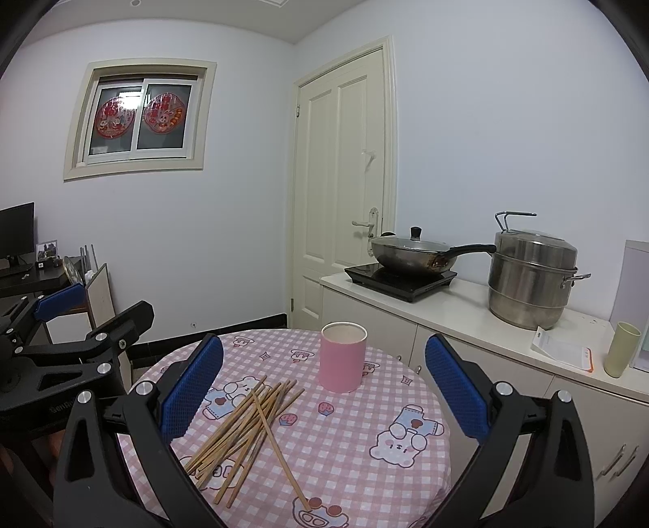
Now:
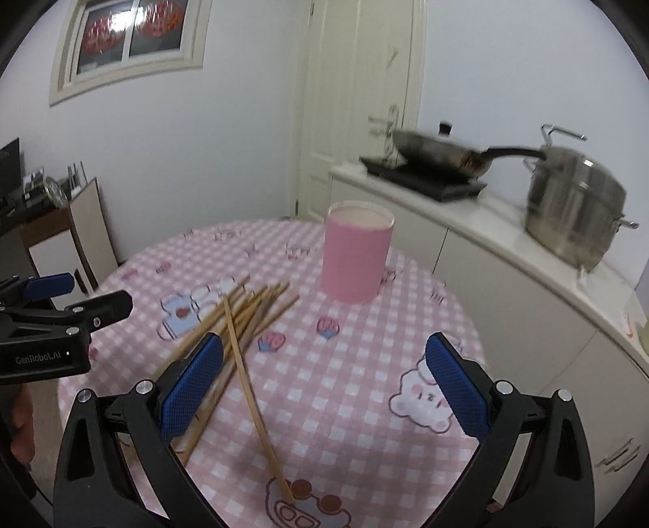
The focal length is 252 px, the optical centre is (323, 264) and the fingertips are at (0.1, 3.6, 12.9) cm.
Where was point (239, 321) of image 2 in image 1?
[264, 406]
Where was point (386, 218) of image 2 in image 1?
[363, 331]
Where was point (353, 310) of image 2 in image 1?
[343, 396]
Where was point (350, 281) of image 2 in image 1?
[339, 378]
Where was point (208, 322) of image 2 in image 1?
[241, 408]
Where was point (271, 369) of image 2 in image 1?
[289, 436]
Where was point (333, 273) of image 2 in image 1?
[327, 373]
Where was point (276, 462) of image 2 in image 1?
[298, 488]
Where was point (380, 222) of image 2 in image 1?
[358, 336]
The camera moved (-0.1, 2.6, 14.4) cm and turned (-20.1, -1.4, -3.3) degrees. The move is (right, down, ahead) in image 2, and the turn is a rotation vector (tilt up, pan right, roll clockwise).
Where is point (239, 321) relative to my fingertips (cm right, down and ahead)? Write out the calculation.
In image 1: (264, 406)
Lens distortion: too large to triangulate
Depth by eye ≈ 27.0 cm
Right of the camera ≈ -9.5 cm
Down from the camera ≈ 6.4 cm
Offset = (right, down, depth) − fingertips = (-9.5, 6.4, 27.0) − (0.1, 3.6, 12.9) = (-9.6, 2.8, 14.1) cm
Between the fingers? no
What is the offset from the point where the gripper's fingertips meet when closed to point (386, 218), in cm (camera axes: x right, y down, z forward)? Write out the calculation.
In image 1: (363, 331)
Lens distortion: too large to triangulate
Depth by eye ≈ 30.1 cm
Right of the camera ≈ 7.9 cm
Down from the camera ≈ -5.8 cm
Offset = (right, down, depth) − fingertips = (7.9, -5.8, 30.1) − (0.1, 3.6, 12.9) = (7.8, -9.4, 17.2) cm
Between the fingers? no
